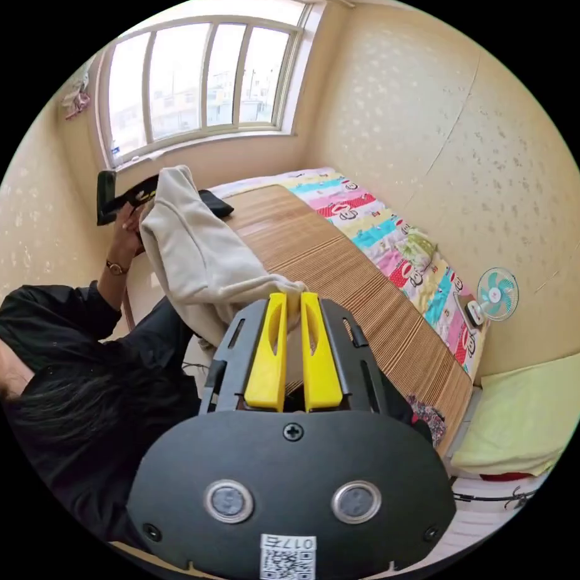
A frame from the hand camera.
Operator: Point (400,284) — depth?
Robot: 88.1 cm
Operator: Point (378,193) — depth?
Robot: 135.2 cm
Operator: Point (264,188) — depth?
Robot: 114.2 cm
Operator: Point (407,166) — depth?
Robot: 102.0 cm
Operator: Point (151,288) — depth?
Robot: 116.4 cm
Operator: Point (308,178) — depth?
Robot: 136.2 cm
